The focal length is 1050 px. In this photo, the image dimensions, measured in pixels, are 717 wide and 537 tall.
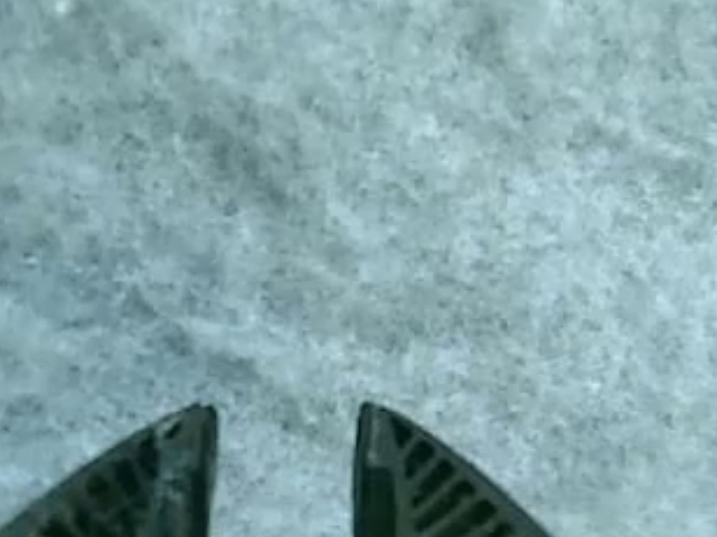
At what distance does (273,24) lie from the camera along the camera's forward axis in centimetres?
14.9

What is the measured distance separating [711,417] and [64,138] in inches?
4.13

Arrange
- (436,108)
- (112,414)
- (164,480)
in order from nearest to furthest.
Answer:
(164,480) → (112,414) → (436,108)

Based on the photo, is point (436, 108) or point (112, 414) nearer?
point (112, 414)

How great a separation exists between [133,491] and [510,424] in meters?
0.065

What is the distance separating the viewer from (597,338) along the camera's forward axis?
160 mm

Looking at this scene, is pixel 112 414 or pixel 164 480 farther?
pixel 112 414

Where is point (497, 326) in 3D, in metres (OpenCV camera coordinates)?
(0.020, 0.008, 0.154)

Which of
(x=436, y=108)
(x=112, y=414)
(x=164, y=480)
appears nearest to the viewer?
(x=164, y=480)

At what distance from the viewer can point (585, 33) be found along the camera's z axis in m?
0.167

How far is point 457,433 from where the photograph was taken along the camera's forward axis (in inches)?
5.92

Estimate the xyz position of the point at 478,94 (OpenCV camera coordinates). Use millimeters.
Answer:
(18, -26, 159)

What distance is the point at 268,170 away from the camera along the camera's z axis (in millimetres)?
146

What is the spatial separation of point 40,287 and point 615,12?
9.9cm

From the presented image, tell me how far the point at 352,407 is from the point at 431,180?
1.39 inches

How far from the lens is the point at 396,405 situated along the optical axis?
14.8 centimetres

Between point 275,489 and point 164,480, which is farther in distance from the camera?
point 275,489

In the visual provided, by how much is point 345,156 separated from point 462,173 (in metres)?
0.018

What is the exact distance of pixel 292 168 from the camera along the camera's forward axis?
14.7 cm

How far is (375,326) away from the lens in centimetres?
14.8

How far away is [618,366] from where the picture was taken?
0.526 feet

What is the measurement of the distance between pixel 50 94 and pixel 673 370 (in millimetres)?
101

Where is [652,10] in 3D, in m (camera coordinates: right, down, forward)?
(0.048, -0.042, 0.172)
